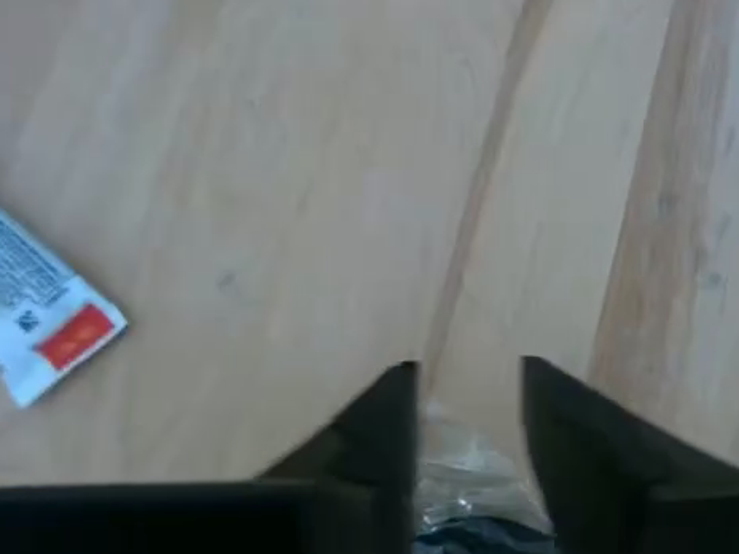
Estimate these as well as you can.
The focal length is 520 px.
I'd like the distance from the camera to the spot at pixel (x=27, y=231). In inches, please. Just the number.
6.2

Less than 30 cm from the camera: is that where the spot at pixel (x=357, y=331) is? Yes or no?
Yes

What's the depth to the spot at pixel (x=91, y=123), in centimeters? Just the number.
16.7

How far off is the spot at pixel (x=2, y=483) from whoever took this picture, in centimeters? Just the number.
15.4

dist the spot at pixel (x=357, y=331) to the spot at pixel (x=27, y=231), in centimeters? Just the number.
10.0

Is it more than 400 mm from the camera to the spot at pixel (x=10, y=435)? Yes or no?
No

